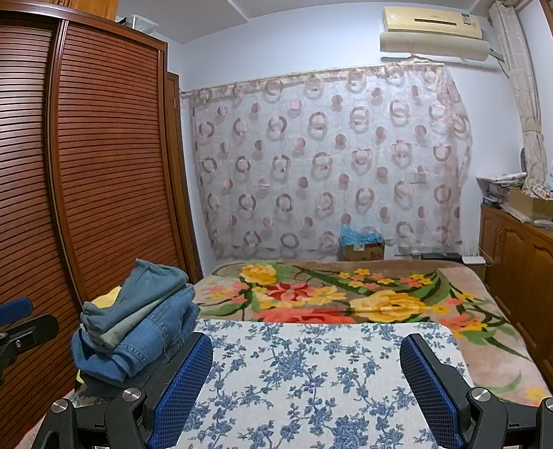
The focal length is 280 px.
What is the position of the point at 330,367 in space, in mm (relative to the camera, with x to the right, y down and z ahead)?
(83, 225, 415)

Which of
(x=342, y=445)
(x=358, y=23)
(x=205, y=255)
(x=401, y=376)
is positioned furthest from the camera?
(x=205, y=255)

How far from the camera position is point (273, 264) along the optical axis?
63.86 inches

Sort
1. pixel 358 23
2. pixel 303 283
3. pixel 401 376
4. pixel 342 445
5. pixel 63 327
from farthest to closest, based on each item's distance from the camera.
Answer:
pixel 358 23 → pixel 303 283 → pixel 63 327 → pixel 401 376 → pixel 342 445

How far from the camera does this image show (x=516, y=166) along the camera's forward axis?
1.662m

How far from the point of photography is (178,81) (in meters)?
2.331

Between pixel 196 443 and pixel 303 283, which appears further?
pixel 303 283

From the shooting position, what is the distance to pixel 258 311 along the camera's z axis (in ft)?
3.774

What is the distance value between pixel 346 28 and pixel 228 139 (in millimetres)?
1350

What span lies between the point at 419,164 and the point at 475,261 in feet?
2.736

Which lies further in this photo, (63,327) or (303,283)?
(303,283)

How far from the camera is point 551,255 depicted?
3.137 ft

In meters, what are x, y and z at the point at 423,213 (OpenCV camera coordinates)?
(1.091, -0.114, 1.994)

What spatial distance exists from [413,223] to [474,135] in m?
0.866

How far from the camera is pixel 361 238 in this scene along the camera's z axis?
208.8 centimetres

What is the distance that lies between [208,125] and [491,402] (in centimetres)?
259.0

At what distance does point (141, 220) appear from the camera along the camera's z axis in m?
1.251

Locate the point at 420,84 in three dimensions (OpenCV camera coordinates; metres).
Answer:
(1.027, -1.096, 1.819)

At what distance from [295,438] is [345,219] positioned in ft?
6.577

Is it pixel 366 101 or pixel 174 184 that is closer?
pixel 174 184

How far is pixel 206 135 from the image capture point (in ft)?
7.908

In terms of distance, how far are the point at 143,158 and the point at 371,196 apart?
1.589 m

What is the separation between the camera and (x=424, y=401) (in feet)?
0.270
